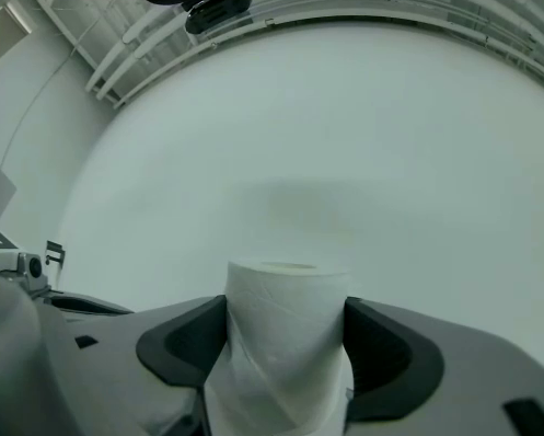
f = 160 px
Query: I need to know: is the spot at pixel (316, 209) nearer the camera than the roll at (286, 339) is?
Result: No
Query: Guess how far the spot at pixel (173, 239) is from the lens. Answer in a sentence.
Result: The spot at pixel (173, 239) is at a depth of 27.9 cm.
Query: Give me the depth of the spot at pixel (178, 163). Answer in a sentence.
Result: From the viewpoint of this photo, the spot at pixel (178, 163) is 36.4 cm away.
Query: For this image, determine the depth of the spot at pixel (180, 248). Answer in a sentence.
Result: Relative to the camera, the spot at pixel (180, 248) sits at a depth of 26.7 cm.
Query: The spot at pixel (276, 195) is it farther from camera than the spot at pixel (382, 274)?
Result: Yes
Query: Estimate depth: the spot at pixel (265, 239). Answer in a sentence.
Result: Along the camera's viewing axis, the spot at pixel (265, 239) is 22.5 cm out.
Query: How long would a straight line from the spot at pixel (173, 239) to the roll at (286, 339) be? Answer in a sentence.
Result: In the real scene, the spot at pixel (173, 239) and the roll at (286, 339) are separated by 27.2 cm, point to point.
